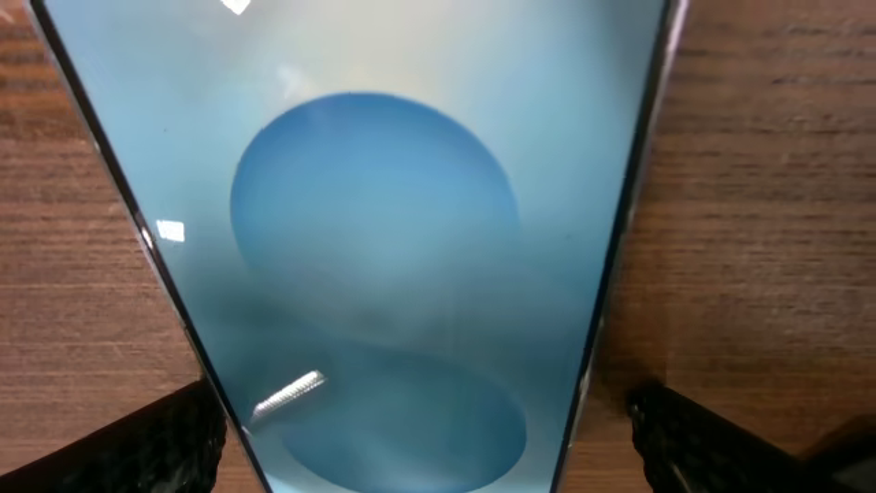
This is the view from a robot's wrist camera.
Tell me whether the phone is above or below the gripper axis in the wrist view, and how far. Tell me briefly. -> It's 5.8 centimeters up.
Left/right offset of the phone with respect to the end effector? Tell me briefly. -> About 0.8 centimeters left, I think.
